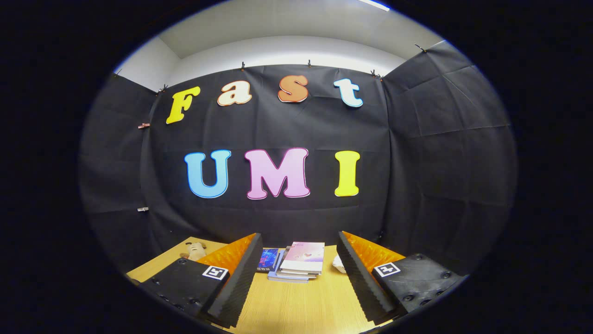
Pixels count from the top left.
- farther of the spot at pixel (283, 83) and the dark blue book at (268, 259): The spot at pixel (283, 83).
- the spot at pixel (287, 214) depth (from camera): 33.7 inches.
- the spot at pixel (428, 149) depth (from camera): 24.5 inches.
- measured distance the spot at pixel (287, 214) to the dark blue book at (268, 259): 13.8 inches.
- true distance the spot at pixel (283, 83) to the spot at pixel (294, 172): 27.2 inches.
- camera-to-spot at pixel (294, 172) distance: 33.8 inches.
